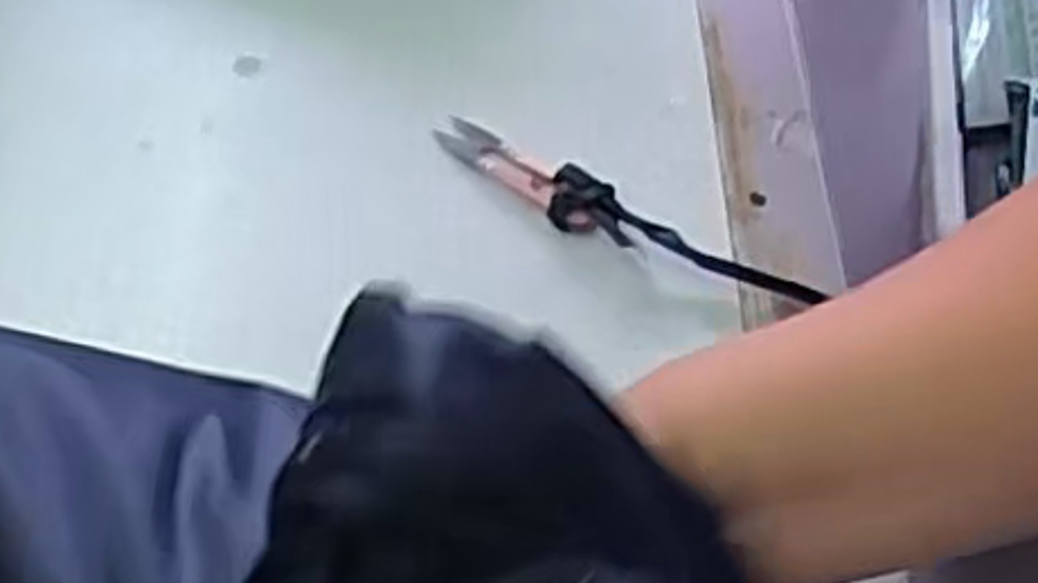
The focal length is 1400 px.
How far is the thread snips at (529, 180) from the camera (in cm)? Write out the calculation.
Edges: (438, 129), (631, 241)
Real size ~ 10.9 cm
Size in pixels = sqrt((631 - 438)**2 + (241 - 129)**2) = 223 px
Depth = focal length * real size / size in pixels = 1400 * 10.9 / 223 = 68.4 cm
